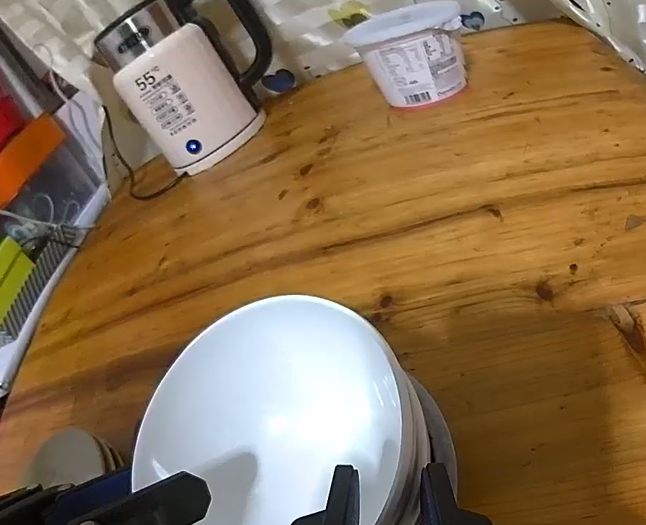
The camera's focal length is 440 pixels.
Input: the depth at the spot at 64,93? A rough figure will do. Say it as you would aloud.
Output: twenty-nine inches
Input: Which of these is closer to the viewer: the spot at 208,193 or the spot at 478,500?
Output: the spot at 478,500
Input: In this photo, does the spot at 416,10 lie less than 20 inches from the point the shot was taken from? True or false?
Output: true
